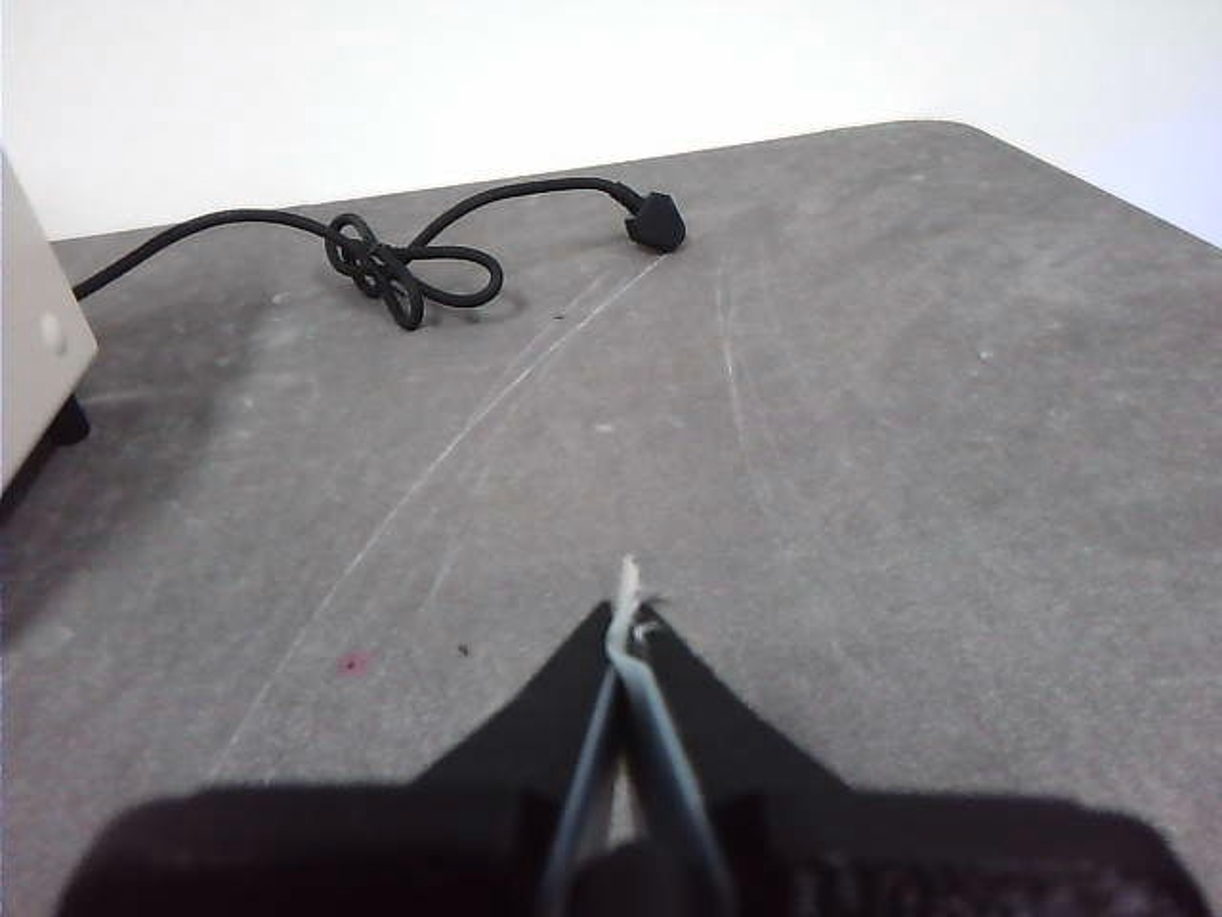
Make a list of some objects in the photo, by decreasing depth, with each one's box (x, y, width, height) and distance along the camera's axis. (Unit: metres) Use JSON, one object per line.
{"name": "black power cord", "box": [73, 178, 612, 153], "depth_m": 0.493}
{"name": "white appliance", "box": [0, 157, 97, 330], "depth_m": 0.383}

